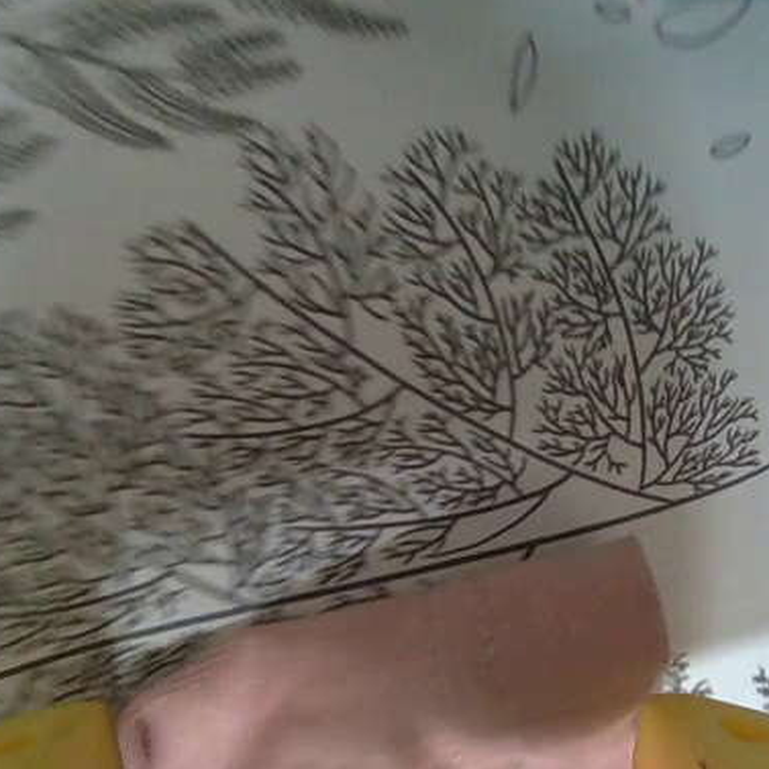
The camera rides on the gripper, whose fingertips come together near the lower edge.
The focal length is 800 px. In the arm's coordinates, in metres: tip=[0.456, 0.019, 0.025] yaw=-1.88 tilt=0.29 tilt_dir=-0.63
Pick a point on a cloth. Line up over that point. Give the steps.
Cloth: pixel (411, 757)
Spot straight below the gripper: (375, 716)
Gap right in the image ≈ 0.005 m
Gap up in the image ≈ -0.006 m
Image right, in the arm's axes = (cos(yaw), sin(yaw)) = (cos(-1.88), sin(-1.88)) = (-0.304, -0.953)
Image up, in the arm's axes = (-sin(yaw), cos(yaw)) = (0.953, -0.304)
Move = gap right * image right + gap up * image up = 0.005 * (-0.304, -0.953) + (-0.006) * (0.953, -0.304) = (-0.007, -0.003) m
New position = tip + move = (0.456, 0.019) + (-0.007, -0.003) = (0.449, 0.016) m
Distance to move = sqrt((-0.007)^2 + (-0.003)^2) = 0.008 m
Lined up already (within 0.02 m)? 0.008 < 0.02, so yes
